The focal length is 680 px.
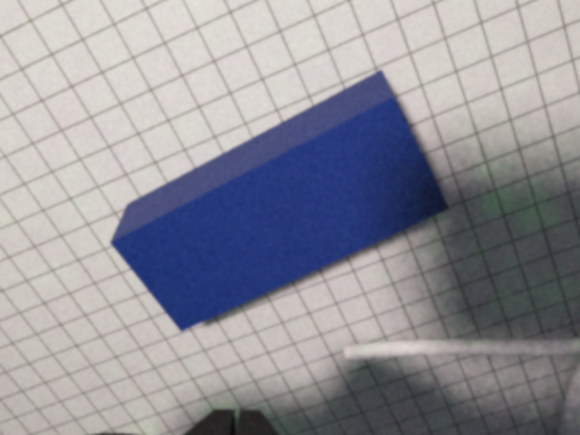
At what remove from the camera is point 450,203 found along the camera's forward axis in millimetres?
225

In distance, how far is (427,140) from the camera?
0.704 feet

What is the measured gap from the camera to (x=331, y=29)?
0.198 m

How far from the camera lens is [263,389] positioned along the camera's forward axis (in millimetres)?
265

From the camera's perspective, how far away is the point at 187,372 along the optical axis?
26.1 centimetres

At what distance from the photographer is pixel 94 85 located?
0.206m

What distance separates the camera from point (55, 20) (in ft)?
0.644
